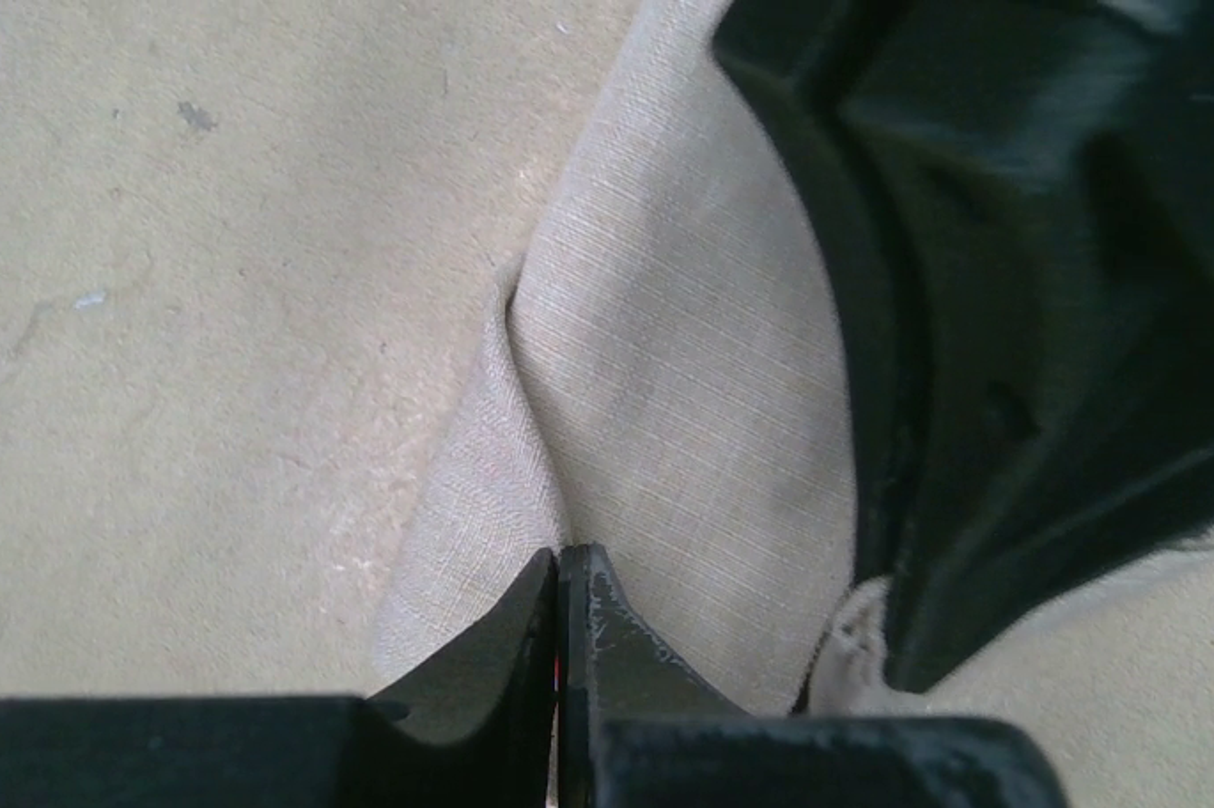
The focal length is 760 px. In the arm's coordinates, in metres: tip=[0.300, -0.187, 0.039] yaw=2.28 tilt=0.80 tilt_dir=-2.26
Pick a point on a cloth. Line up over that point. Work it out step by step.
Cloth: at (649, 429)
Spot straight below the gripper: (590, 543)
Gap right in the picture: about 0.013 m
Gap up in the picture: about 0.026 m
Picture right, in the arm's axes = (cos(yaw), sin(yaw)) = (cos(2.28), sin(2.28)) = (-0.651, 0.759)
Picture up, in the arm's axes = (-sin(yaw), cos(yaw)) = (-0.759, -0.651)
Move = gap right * picture right + gap up * picture up = 0.013 * (-0.651, 0.759) + 0.026 * (-0.759, -0.651) = (-0.028, -0.007) m
Goal = tip + move = (0.300, -0.187) + (-0.028, -0.007) = (0.272, -0.194) m
Length of the move = sqrt((-0.028)^2 + (-0.007)^2) = 0.029 m
Lined up before the move (within 0.02 m)? 0.029 >= 0.02, so no
